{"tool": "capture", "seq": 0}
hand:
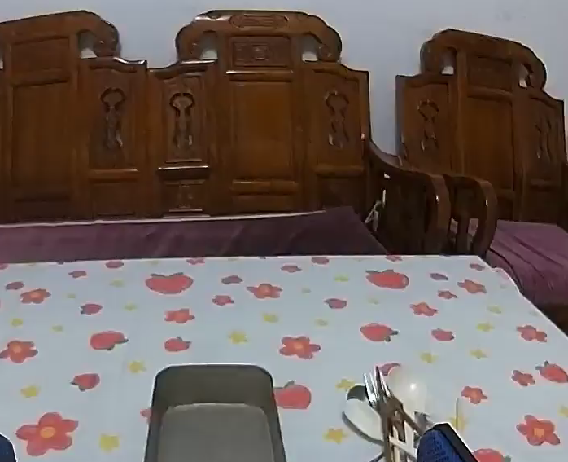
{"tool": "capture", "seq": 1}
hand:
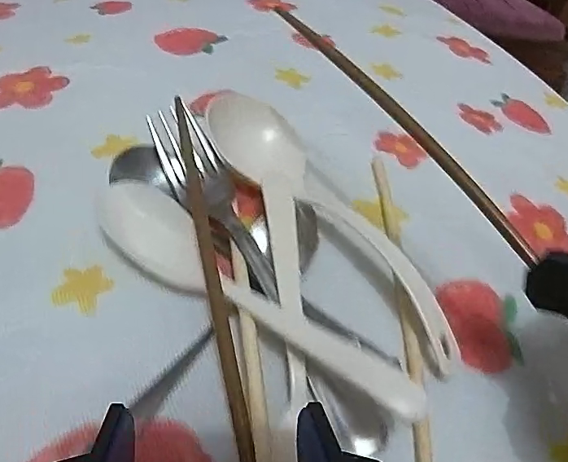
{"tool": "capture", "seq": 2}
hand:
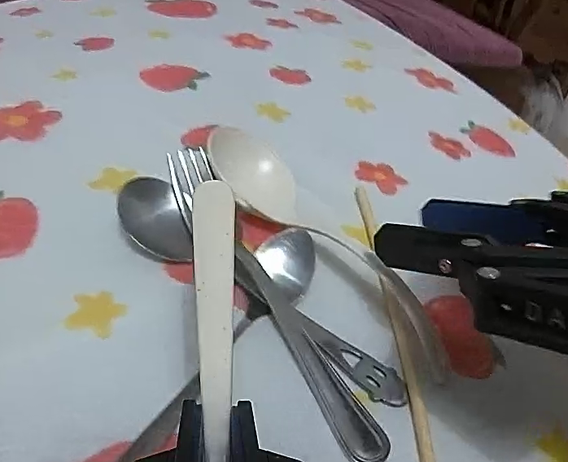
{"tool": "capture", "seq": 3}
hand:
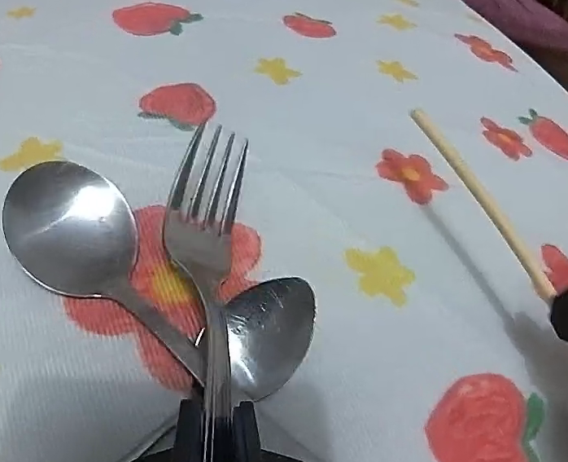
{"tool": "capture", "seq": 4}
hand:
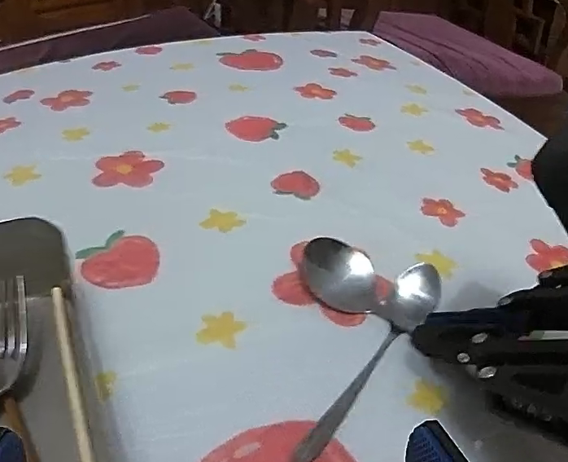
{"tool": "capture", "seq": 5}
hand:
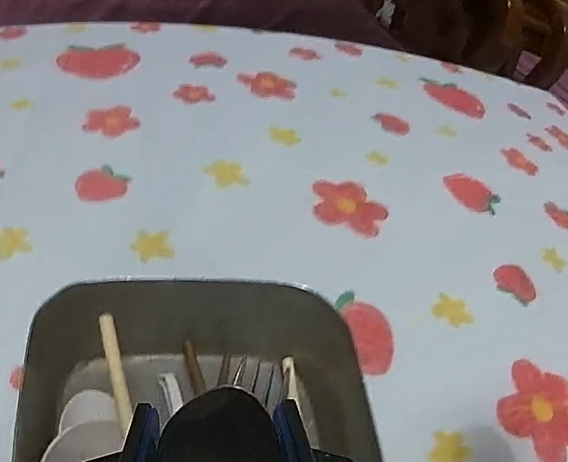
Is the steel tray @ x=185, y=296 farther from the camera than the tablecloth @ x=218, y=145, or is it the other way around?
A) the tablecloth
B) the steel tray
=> A)
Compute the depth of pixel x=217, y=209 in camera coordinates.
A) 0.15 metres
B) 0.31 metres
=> B)
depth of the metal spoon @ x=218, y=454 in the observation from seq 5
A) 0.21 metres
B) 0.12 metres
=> B)
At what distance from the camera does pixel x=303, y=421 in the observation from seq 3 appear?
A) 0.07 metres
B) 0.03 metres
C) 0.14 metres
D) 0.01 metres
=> C)
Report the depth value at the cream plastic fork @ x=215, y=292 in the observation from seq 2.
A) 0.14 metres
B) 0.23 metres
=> A)
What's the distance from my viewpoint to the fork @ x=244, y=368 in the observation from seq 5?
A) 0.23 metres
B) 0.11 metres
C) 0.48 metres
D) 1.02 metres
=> A)
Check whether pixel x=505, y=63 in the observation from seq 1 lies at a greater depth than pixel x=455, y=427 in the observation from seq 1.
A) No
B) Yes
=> B)
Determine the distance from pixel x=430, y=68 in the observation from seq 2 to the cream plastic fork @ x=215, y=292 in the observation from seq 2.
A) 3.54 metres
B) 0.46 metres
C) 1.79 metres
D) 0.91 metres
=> B)
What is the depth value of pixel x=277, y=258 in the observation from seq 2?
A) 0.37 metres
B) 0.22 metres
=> B)
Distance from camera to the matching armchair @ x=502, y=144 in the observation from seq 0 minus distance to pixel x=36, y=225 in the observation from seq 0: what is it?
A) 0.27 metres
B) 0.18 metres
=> A)
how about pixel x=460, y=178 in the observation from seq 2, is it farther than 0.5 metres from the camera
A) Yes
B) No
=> B)
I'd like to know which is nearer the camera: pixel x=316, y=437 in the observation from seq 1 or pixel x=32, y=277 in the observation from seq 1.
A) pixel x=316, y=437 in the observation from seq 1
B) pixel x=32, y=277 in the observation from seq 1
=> A)
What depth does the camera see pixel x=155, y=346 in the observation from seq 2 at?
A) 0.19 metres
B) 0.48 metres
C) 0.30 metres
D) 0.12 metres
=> A)
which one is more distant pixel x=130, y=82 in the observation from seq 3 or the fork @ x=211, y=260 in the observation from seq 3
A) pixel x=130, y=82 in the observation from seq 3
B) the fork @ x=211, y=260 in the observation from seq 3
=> A)
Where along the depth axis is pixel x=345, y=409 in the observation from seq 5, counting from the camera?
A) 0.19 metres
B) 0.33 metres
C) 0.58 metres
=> A)
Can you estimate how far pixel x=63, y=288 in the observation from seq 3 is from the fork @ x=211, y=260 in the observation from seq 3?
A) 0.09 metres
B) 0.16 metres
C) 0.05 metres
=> C)
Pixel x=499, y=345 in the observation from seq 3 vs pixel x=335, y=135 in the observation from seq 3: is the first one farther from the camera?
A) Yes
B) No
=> B)
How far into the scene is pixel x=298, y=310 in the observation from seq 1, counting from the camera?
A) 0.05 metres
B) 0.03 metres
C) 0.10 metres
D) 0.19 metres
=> D)
